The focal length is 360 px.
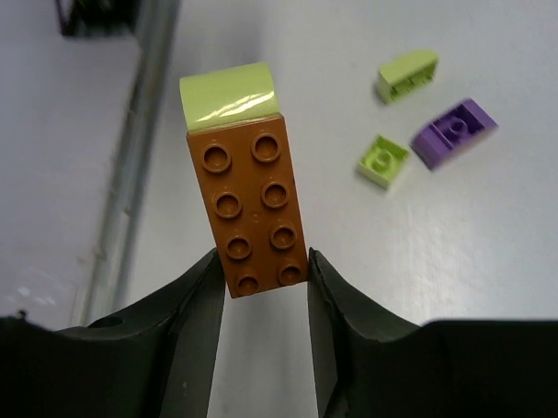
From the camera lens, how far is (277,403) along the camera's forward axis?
27.8 cm

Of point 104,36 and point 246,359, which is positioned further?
point 104,36

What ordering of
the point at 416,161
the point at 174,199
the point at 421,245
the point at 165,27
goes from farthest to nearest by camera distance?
the point at 165,27 → the point at 174,199 → the point at 416,161 → the point at 421,245

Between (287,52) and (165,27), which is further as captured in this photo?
(165,27)

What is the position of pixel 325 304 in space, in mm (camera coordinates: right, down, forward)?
(12, 24, 90)

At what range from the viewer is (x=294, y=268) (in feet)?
0.439

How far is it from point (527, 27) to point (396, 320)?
1.215ft

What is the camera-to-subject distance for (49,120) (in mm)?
416

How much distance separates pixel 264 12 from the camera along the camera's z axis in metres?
0.399

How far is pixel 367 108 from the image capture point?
33.7cm

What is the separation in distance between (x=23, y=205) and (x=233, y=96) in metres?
0.373

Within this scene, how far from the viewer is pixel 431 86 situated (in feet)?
1.081

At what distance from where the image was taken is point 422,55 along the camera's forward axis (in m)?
0.306

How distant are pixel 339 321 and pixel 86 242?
34.4cm

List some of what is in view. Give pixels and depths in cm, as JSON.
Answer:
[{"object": "brown studded brick", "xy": [252, 205], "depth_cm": 12.5}, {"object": "lime green curved brick", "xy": [228, 96], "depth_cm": 12.3}, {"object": "purple brick", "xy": [454, 131], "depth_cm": 29.1}]

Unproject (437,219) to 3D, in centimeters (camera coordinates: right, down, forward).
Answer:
(13.0, 0.8, 29.4)

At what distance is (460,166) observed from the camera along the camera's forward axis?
0.302 meters

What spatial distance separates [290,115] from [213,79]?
0.770 feet
